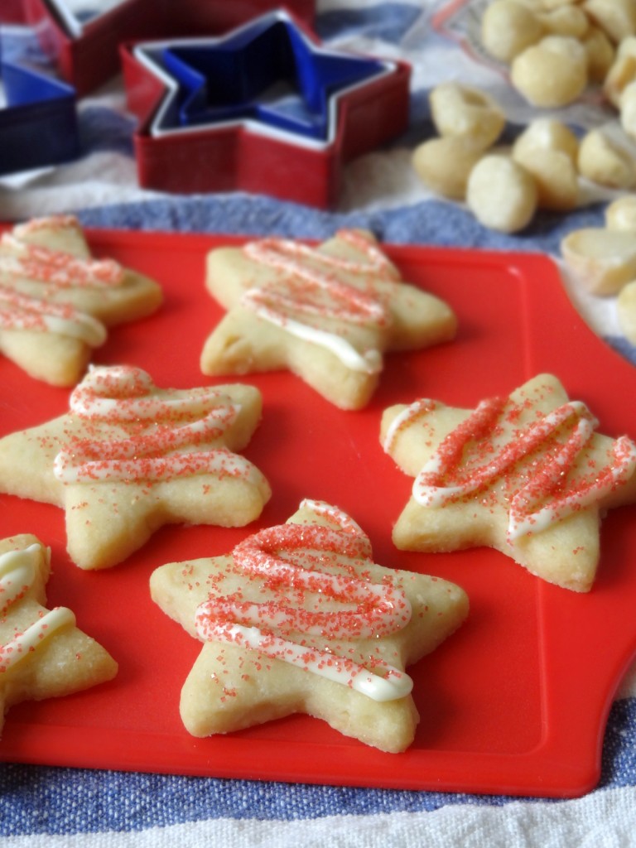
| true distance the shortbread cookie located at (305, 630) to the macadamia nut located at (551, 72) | 200 millimeters. |
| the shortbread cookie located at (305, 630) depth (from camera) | 349 millimeters. |
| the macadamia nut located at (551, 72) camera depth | 472 millimeters. |
